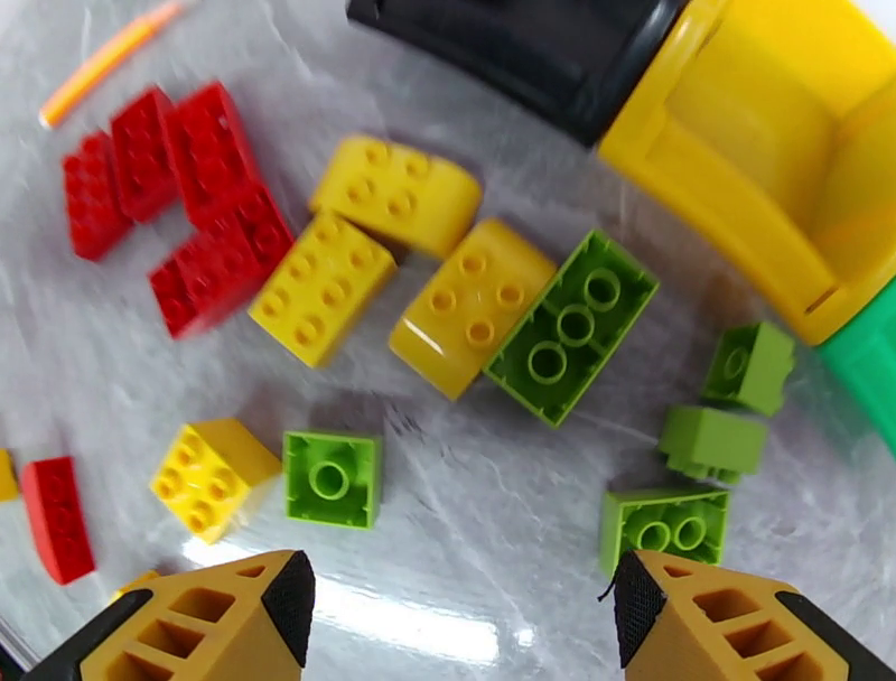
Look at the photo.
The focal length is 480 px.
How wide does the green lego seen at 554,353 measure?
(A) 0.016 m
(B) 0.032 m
B
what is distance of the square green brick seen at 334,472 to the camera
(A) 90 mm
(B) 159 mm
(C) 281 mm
B
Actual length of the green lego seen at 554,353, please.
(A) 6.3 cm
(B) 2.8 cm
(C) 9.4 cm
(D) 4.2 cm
A
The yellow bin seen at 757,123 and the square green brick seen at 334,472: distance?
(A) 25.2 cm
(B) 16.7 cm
A
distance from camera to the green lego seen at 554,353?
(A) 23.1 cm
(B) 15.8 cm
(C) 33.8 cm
B
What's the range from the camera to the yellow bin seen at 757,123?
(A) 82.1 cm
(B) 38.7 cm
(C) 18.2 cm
C
